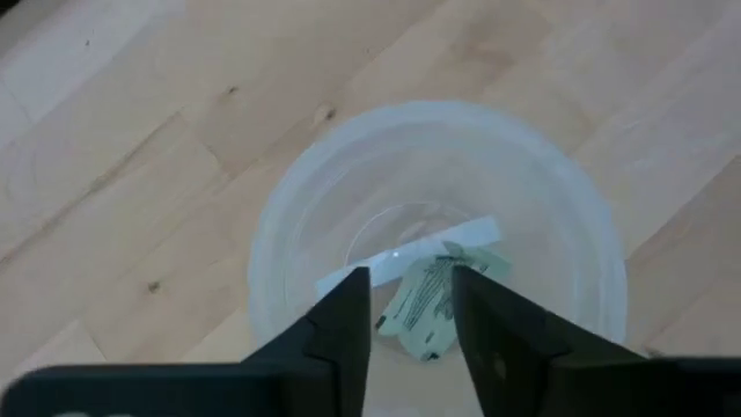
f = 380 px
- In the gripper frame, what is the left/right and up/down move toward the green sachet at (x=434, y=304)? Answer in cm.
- To line the gripper up with the green sachet at (x=434, y=304) in its own frame, it should move 1.5 cm to the right and 3.2 cm down.
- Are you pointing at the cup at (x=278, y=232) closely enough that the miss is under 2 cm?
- no
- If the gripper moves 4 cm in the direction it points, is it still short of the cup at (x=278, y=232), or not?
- no
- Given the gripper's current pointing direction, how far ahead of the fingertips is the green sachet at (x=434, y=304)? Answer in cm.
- The fingertips would draw level with the green sachet at (x=434, y=304) after a forward move of 3.4 cm.
